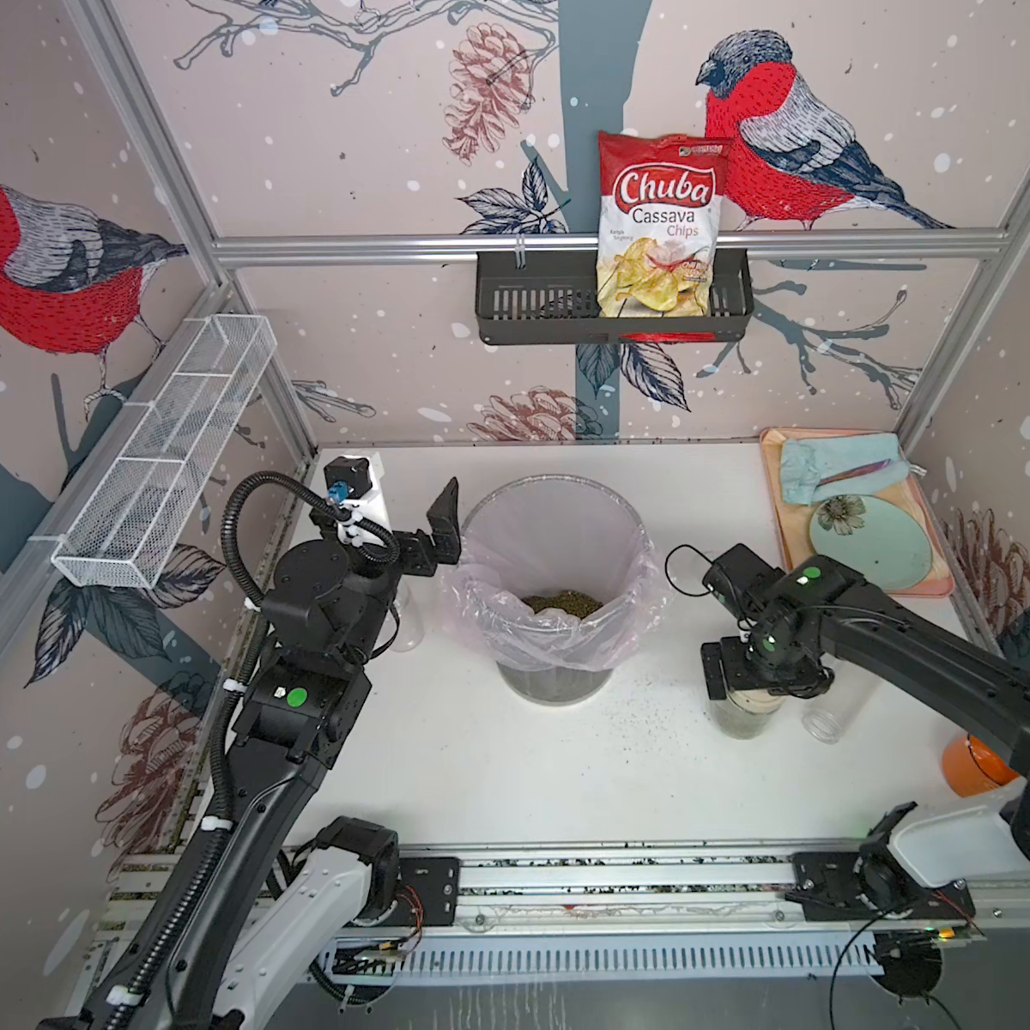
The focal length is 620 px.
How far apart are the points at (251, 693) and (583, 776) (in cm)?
48.2
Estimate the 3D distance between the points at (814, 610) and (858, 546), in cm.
57.3
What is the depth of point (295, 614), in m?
0.461
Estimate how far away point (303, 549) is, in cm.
49.8
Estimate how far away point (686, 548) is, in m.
0.712
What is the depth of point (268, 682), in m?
0.501
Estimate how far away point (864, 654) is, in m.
0.543
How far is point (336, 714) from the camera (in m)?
0.495
